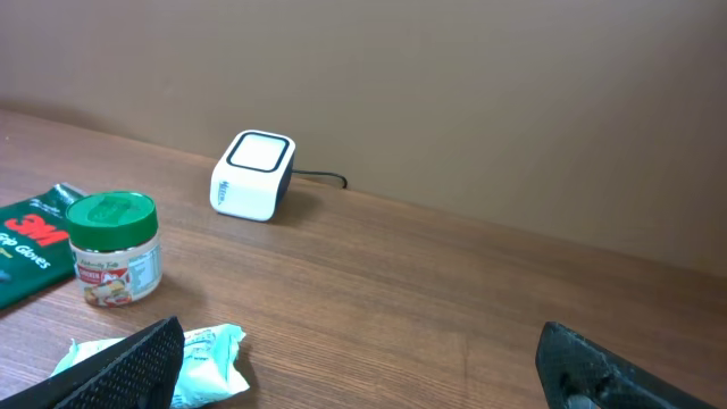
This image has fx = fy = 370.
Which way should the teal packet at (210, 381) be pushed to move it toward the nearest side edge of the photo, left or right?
left

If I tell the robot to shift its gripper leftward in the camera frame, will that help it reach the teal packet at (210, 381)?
yes

